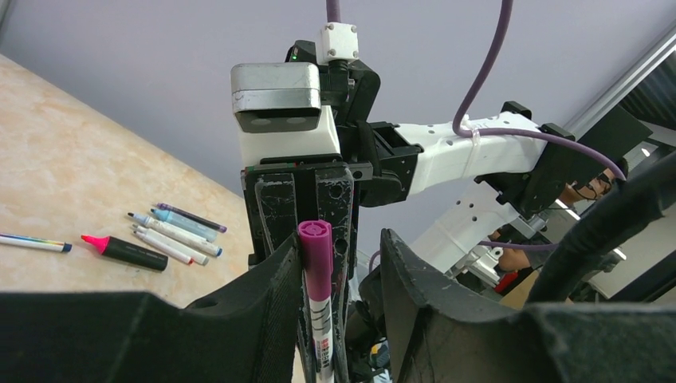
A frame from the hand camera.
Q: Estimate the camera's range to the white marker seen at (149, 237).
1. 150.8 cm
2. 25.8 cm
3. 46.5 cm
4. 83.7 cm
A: 3.
